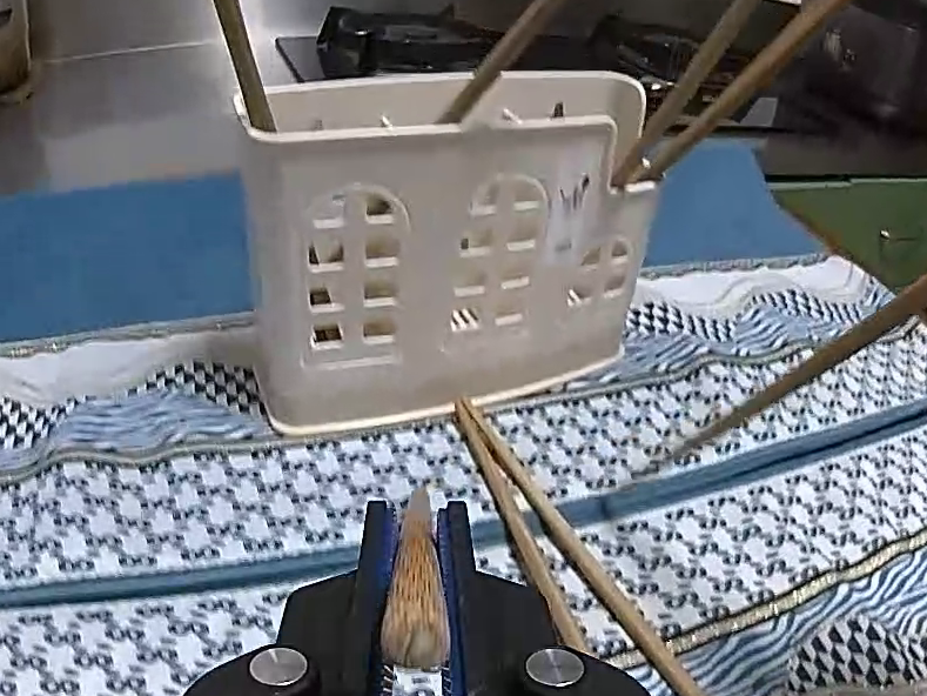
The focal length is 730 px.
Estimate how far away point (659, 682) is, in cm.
23.6
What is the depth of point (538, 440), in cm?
33.4
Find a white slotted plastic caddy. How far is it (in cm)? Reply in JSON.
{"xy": [448, 275], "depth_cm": 30.0}
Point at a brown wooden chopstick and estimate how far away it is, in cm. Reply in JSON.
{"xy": [415, 593], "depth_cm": 9.6}
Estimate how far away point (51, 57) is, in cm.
91.5
